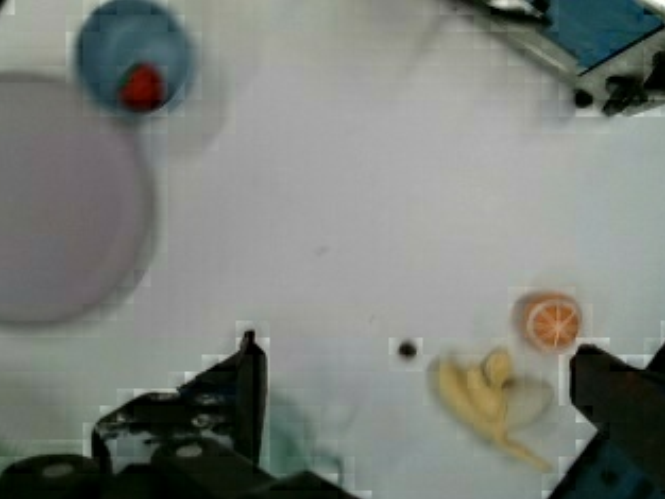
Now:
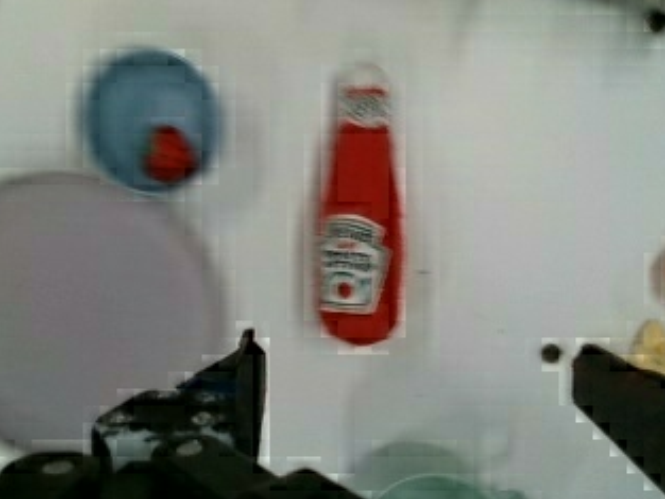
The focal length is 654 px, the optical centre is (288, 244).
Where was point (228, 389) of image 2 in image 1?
on the gripper
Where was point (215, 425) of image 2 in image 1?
on the gripper
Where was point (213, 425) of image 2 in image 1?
on the gripper
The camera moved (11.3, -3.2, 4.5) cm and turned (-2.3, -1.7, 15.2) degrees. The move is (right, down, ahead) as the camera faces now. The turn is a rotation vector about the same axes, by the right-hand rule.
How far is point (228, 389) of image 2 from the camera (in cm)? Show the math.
Same point in image 1: it moves with the camera, so can't triangulate
Estimated depth ≈ 12.8 cm
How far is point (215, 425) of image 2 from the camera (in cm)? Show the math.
Same point in image 1: it moves with the camera, so can't triangulate
Estimated depth ≈ 11.4 cm
